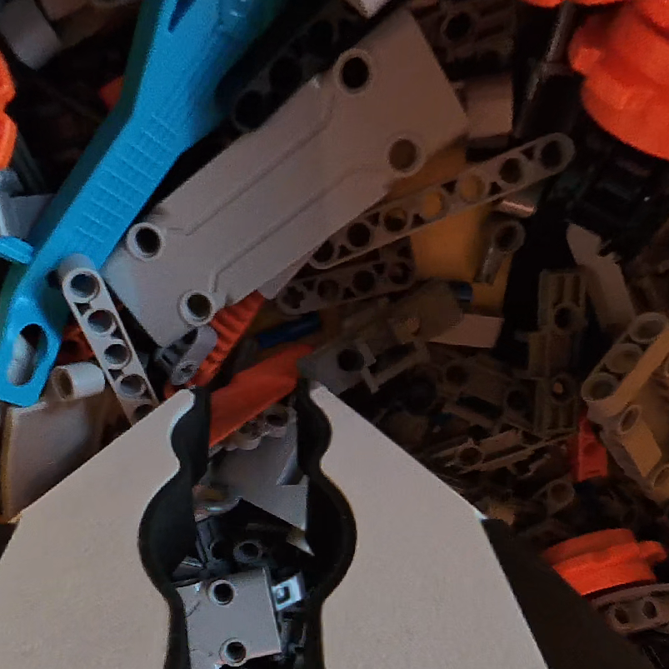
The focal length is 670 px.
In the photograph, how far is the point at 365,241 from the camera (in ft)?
0.488

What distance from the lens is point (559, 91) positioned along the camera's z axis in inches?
5.57

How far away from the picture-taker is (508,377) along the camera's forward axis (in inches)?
6.57

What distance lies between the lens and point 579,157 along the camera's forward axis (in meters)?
0.137

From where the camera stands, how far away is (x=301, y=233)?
0.442 ft

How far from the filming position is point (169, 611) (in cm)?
7.4

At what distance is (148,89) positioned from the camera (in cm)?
12.0
